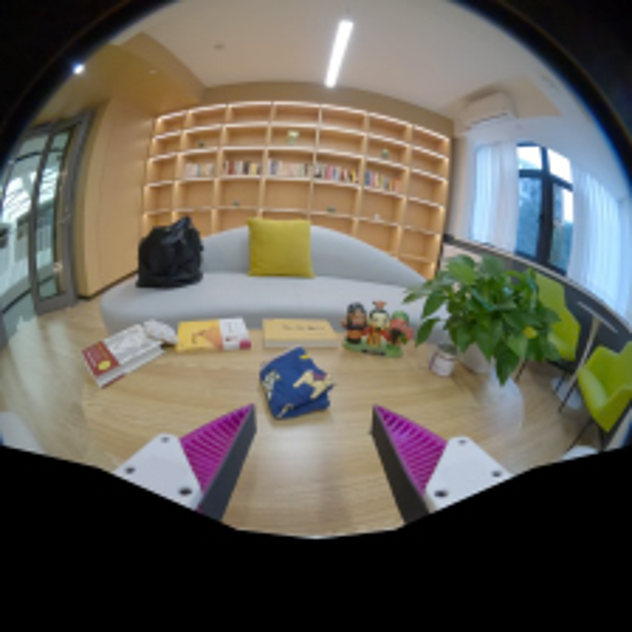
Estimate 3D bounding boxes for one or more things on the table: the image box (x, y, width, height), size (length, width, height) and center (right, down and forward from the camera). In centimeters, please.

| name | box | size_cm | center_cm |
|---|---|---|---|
| folded blue cloth | [260, 347, 73, 71] | [12.2, 11.3, 6.3] | [-4.6, 13.6, 47.3] |

